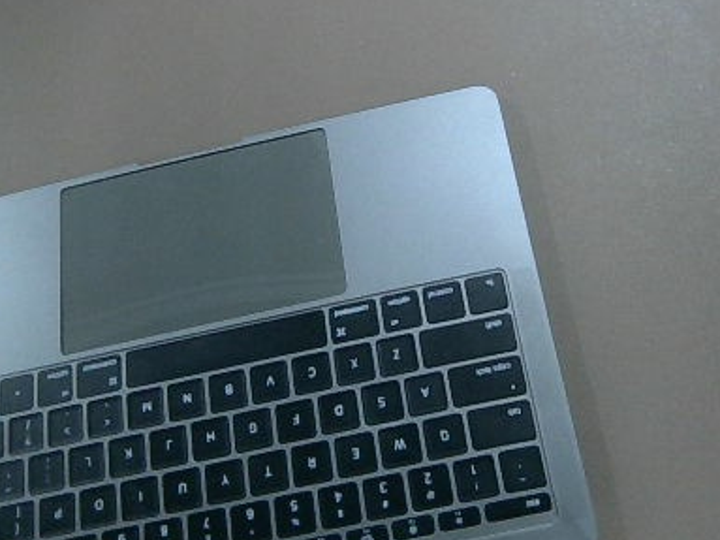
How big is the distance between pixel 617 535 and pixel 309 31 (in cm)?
28.0

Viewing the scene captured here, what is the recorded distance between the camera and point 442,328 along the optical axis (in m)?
0.375

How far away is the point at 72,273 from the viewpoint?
427mm

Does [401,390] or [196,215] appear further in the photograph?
[196,215]

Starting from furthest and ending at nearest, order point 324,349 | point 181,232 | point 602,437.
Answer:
1. point 181,232
2. point 324,349
3. point 602,437

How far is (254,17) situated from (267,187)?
0.338 ft

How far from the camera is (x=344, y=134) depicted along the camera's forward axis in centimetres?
41.3

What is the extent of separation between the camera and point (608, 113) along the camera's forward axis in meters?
0.394

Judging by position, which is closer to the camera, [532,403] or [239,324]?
[532,403]

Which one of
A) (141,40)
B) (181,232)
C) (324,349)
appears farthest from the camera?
(141,40)

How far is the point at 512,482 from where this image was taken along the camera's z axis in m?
0.351

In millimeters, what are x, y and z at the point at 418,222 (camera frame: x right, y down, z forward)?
(26, -21, 391)

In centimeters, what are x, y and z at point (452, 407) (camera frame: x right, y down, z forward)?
(3.9, 5.7, 36.6)

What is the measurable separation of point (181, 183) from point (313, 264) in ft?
0.266

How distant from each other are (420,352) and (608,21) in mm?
185

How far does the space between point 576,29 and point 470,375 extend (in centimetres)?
17.7

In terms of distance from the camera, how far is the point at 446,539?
13.88 inches

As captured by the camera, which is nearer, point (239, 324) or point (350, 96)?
point (239, 324)

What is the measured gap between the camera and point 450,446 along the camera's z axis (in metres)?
0.361

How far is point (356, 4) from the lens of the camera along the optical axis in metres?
0.444

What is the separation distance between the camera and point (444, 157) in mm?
398

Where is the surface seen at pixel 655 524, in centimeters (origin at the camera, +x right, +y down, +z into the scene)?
(11.6, 10.0, 34.2)

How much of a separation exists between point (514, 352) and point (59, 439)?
204 mm
